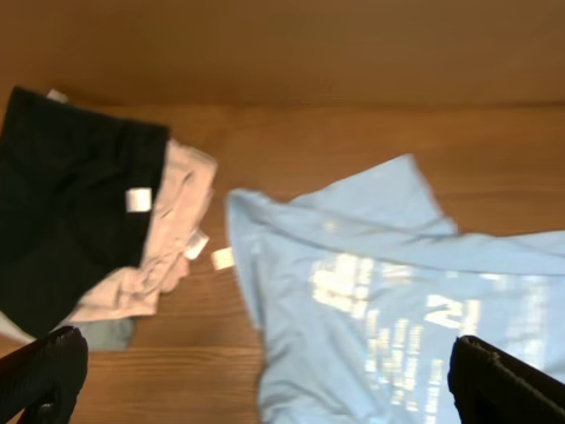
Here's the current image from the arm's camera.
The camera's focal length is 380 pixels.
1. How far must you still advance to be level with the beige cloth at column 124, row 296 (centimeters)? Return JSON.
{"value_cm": 29.6}
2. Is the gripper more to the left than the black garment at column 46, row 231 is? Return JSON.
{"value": false}
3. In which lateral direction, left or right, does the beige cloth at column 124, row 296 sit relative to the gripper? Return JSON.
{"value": "left"}
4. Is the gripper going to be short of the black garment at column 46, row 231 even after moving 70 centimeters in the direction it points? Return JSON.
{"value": false}
